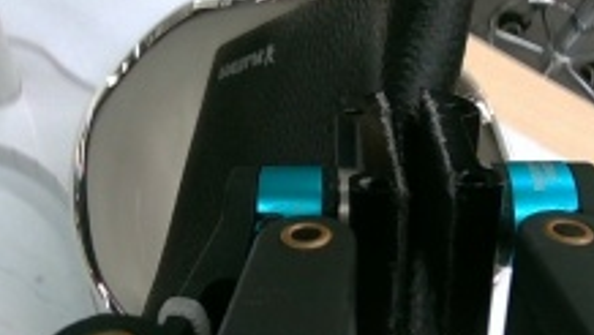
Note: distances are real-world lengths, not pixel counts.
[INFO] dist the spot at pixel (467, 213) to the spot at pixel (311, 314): 1.3 inches.
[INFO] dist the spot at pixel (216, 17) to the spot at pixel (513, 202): 4.9 inches.
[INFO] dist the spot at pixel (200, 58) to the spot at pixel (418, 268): 4.9 inches.
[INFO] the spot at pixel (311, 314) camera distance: 2.5 inches.
